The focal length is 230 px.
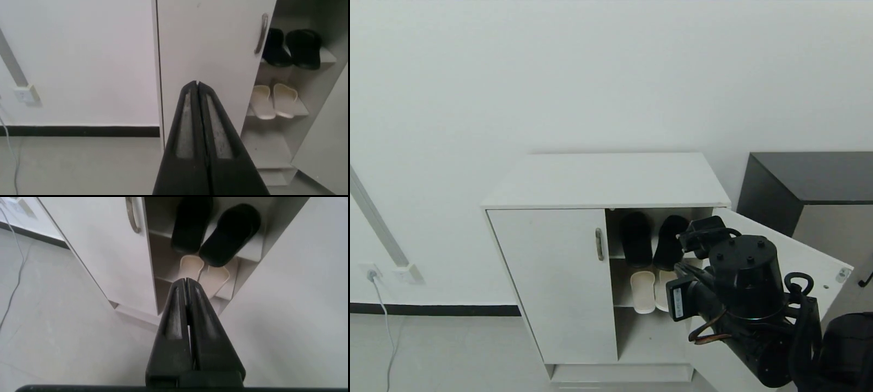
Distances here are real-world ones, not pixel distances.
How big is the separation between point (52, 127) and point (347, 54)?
1238 mm

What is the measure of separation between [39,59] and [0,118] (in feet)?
1.44

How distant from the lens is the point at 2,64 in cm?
93.1

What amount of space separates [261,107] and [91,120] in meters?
0.79

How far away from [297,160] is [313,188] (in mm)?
259

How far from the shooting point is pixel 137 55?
2.938 feet

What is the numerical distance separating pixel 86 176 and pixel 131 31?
2.217 ft

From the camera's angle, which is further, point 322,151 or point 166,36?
point 322,151

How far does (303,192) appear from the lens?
98.6 centimetres

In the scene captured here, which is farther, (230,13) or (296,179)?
(296,179)

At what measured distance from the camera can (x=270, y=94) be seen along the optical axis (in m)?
0.88

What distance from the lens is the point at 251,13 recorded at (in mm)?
501

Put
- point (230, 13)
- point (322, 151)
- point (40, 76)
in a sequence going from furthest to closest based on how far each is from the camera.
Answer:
point (40, 76) → point (322, 151) → point (230, 13)

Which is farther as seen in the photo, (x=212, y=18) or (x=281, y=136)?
(x=281, y=136)

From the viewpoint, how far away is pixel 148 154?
1.11 meters

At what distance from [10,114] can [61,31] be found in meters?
0.56

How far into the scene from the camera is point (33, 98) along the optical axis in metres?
1.01

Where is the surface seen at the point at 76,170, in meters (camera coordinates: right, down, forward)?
(-0.450, 0.337, 1.054)

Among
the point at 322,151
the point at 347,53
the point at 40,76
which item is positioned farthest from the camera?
the point at 40,76

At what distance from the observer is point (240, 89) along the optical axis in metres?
0.64

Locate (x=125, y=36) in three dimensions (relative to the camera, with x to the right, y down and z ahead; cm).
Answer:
(-18.0, -22.8, 84.8)

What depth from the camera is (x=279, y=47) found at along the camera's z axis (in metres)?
0.69

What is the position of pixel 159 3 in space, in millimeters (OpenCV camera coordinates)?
(-31, -199, 481)
